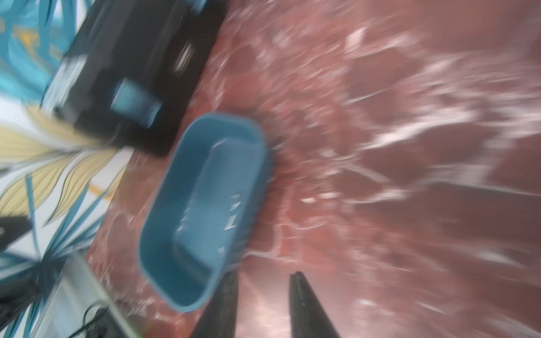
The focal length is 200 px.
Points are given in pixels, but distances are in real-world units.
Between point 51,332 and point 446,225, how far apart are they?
758 mm

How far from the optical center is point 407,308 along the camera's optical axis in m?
0.21

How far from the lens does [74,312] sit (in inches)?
16.78

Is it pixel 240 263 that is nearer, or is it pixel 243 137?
pixel 240 263

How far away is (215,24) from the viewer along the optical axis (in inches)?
18.83

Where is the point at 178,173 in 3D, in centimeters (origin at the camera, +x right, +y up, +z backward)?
(-15.7, -0.7, -34.4)

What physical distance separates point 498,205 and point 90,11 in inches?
27.01

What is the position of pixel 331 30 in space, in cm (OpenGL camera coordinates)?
(10.3, 22.0, -34.9)

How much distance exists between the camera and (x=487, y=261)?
20.0 centimetres

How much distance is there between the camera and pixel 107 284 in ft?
1.36

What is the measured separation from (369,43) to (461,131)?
0.17 meters

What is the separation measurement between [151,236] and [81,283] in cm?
29.1

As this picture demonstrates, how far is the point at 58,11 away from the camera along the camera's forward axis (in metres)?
0.39

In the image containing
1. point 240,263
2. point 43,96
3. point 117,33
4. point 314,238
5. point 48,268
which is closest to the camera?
point 314,238

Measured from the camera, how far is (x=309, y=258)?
26.5cm

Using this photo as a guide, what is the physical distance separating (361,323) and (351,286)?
0.109ft

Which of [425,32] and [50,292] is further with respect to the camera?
[50,292]

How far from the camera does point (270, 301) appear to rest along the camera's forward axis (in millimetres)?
271

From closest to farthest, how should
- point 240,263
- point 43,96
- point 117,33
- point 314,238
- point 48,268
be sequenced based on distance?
point 314,238 → point 240,263 → point 117,33 → point 43,96 → point 48,268

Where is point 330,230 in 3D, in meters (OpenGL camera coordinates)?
(0.075, -0.072, -0.264)

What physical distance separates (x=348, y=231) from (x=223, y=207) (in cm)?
19.3

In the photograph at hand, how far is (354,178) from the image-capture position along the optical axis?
269 millimetres
